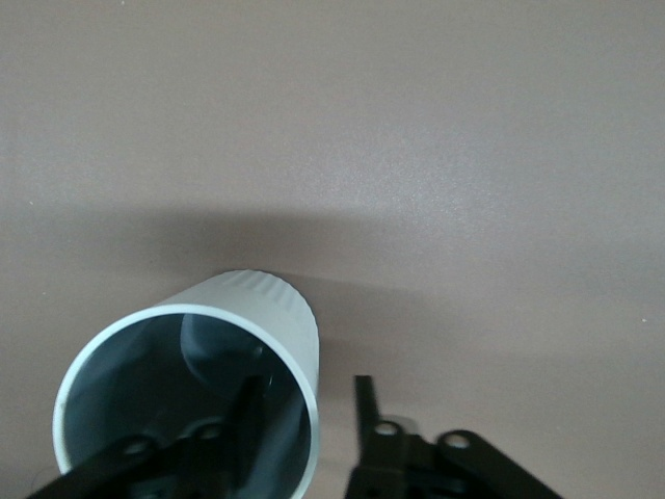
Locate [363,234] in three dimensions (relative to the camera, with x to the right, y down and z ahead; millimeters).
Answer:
(14, -8, 202)

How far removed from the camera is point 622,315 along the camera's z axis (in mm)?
207

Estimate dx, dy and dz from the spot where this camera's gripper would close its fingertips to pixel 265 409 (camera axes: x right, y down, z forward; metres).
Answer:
(-0.021, 0.013, 0.021)

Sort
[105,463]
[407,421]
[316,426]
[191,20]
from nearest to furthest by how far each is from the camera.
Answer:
[105,463], [316,426], [191,20], [407,421]

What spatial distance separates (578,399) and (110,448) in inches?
8.57

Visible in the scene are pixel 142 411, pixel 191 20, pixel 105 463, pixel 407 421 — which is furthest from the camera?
pixel 407 421

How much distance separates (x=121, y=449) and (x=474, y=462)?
0.302 feet

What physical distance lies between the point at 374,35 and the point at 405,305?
13.3 cm

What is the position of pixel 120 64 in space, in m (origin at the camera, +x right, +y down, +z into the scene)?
(-0.105, -0.091, 0.194)

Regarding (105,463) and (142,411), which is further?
(142,411)

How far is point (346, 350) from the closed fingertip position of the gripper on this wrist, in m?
0.048

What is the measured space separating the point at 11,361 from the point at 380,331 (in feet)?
0.630

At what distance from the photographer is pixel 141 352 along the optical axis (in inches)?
6.79

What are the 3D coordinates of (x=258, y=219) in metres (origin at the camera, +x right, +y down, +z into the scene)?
(-0.038, -0.016, 0.201)

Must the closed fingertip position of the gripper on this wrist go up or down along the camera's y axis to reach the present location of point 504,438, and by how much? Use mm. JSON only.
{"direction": "down", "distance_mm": 40}

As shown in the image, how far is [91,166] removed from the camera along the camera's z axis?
0.198 m

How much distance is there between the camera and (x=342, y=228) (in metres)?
0.202

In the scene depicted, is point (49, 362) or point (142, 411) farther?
point (49, 362)

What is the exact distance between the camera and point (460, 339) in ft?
0.682

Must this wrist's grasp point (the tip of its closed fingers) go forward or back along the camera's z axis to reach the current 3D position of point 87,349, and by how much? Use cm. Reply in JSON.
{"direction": "back", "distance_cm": 3.7}

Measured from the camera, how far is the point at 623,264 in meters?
0.205

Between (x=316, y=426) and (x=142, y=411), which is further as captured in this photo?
(x=142, y=411)

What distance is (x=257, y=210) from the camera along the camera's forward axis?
0.201 meters

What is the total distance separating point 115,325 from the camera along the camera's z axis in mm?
126

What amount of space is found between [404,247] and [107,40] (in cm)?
17.7

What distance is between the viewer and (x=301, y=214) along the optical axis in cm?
20.1

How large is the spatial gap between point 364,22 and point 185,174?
0.114 m
